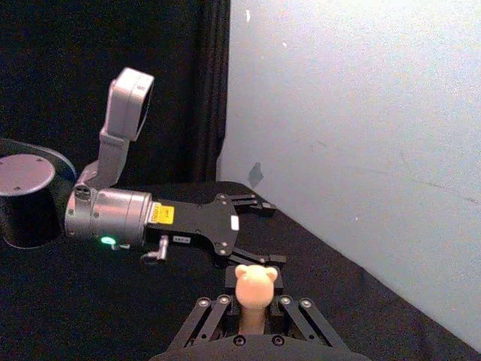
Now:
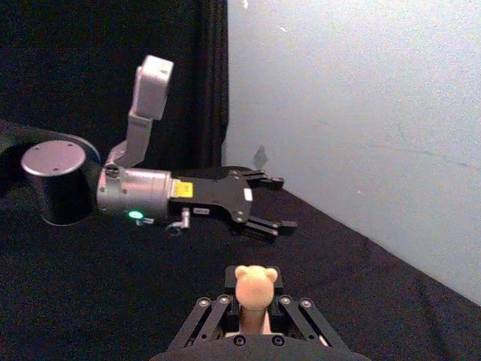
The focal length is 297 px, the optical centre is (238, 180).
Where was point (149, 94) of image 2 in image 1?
[123, 112]
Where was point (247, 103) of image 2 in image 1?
[244, 117]
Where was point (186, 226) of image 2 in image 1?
[163, 256]
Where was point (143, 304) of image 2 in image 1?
[112, 339]
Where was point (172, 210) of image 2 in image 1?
[151, 236]
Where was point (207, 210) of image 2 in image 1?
[188, 239]
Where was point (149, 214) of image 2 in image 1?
[123, 241]
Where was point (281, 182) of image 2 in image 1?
[272, 209]
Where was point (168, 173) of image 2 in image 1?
[148, 195]
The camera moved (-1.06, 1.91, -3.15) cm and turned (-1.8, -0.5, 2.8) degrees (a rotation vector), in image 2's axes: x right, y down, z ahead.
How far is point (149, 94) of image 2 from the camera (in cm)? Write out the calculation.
Same point in image 1: (123, 112)
Lens distortion: small
Corrected for the turn = (123, 112) rotated by (1.8, 0.5, -2.8) degrees = (122, 108)
Shift in x = 122 - 149 = -27 px
Pixels from centre = 122 - 238 = -116 px
Depth = (focal length × move right - pixels from centre × move ahead) / shift = (297 × (-1.06) - (-116) × (-3.15)) / (-27) = (-314.82 - 365.4) / (-27) = -680.22 / (-27) = 25.2 cm
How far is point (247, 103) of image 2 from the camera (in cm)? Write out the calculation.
Same point in image 1: (244, 117)
Lens distortion: small
Corrected for the turn = (244, 117) rotated by (1.8, 0.5, -2.8) degrees = (243, 107)
Shift in x = 243 - 247 = -4 px, too small to triangulate
Depth ≈ 86.3 cm
